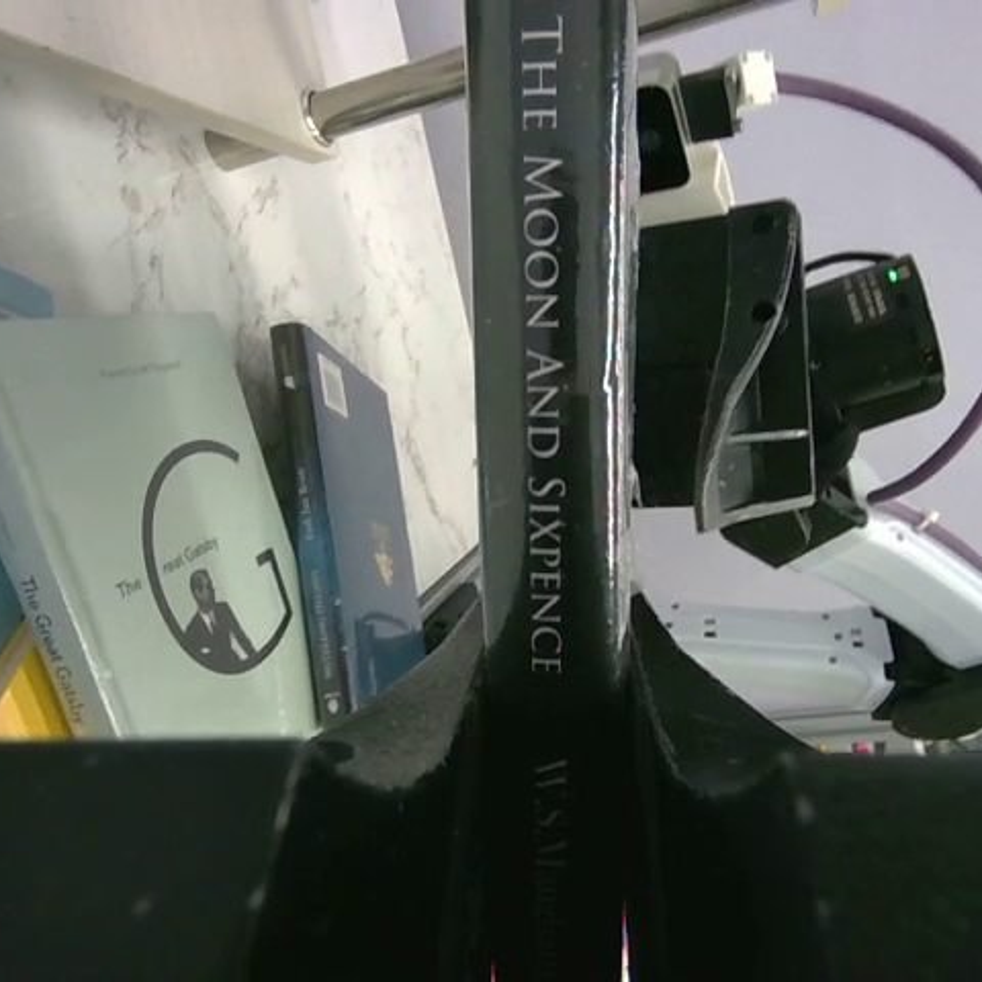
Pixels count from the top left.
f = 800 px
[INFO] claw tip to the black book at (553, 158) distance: 3.3 inches
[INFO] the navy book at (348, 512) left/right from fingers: 4.8 inches left
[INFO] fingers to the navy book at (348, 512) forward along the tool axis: 7.8 inches
